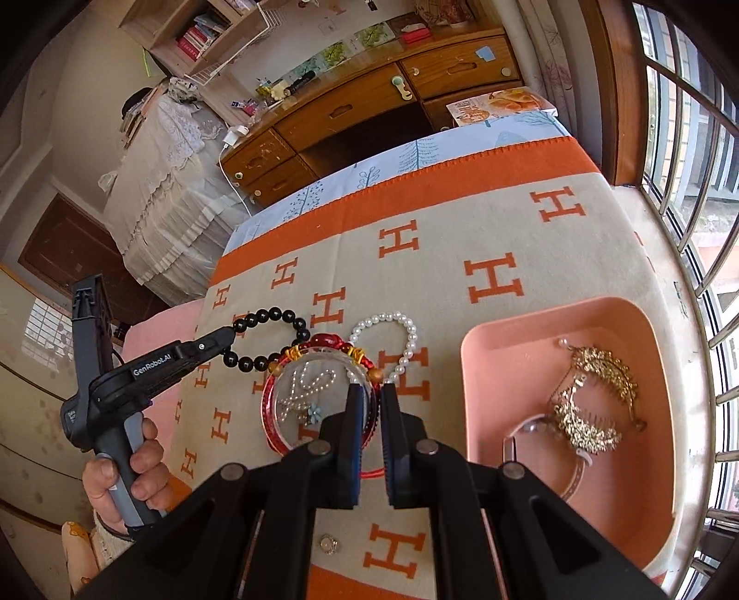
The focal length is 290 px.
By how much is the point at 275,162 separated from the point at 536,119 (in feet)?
3.175

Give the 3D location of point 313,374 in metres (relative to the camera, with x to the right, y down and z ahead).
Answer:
(-0.029, 0.029, 0.140)

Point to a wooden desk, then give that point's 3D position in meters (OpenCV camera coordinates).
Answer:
[370,102], at (-0.001, -0.685, 0.703)

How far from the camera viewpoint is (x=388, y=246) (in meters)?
0.300

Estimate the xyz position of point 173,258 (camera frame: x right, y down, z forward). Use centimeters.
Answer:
(-120.8, -36.6, 139.7)

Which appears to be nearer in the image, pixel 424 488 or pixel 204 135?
pixel 424 488

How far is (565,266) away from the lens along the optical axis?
0.627 feet

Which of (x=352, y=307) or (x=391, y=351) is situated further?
(x=352, y=307)

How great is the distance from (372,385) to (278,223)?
0.432m

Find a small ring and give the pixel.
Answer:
[329, 545]

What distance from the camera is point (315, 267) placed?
350mm

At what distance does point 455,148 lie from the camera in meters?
0.322

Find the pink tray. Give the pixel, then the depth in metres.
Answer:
(494, 369), 0.190 metres

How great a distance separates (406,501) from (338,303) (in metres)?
0.252

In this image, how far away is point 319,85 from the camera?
74.5 centimetres

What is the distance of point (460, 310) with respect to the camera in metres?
0.227

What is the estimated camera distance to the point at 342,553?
7.07 inches

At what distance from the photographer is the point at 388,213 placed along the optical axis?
1.062ft

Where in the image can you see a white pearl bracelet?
(402,333)

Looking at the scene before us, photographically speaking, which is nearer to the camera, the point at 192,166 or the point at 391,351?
the point at 391,351

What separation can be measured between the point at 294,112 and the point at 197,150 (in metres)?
0.574
